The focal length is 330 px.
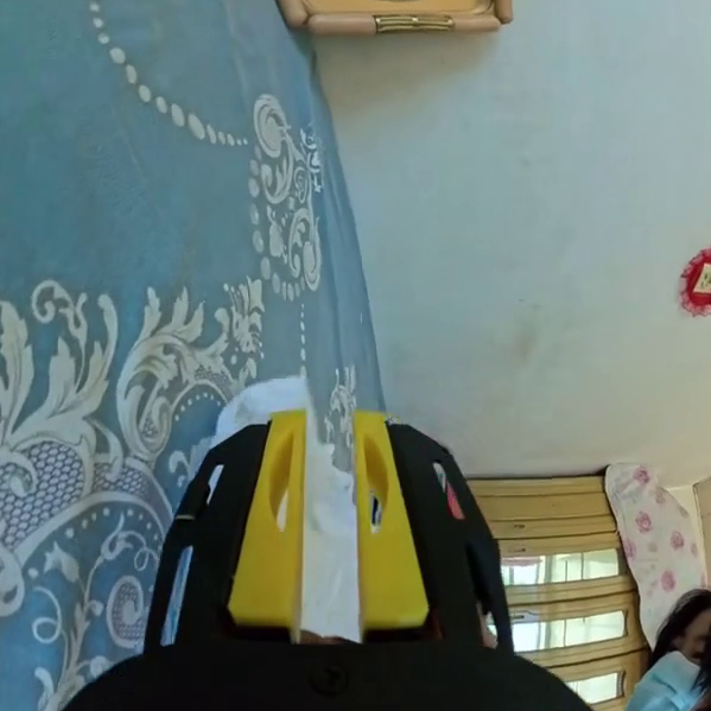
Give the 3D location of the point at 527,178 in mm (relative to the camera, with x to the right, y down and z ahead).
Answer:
(352, -376, 599)

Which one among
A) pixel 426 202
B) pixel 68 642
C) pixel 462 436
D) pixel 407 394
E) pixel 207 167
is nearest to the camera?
pixel 68 642

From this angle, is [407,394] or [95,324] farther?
[407,394]

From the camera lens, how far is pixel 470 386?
1.156 m

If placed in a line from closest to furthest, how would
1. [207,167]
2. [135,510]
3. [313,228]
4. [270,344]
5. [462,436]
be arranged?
[135,510], [207,167], [270,344], [313,228], [462,436]

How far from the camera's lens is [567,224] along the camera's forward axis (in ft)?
2.164

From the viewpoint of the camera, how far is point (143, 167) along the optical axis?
13.6 centimetres

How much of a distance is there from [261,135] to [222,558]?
0.340 m

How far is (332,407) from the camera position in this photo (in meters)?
0.488

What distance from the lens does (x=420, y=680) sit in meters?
0.037

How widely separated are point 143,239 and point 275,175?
0.698 ft

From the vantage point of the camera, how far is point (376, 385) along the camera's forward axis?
102.0cm

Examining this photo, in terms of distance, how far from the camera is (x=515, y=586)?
4.437 feet

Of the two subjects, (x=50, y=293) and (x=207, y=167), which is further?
(x=207, y=167)

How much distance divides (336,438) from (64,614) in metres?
0.454

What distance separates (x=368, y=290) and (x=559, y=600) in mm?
1807

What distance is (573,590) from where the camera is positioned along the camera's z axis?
49.61 inches

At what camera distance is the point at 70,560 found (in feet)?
0.241

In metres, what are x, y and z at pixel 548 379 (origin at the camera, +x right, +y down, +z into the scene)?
(0.693, 0.058, 1.085)

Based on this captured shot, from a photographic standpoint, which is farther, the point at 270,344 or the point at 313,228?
the point at 313,228

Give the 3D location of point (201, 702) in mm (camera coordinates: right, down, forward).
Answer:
(-24, 54, 29)

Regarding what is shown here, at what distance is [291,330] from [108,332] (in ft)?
0.747

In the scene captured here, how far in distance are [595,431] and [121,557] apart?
1765 millimetres
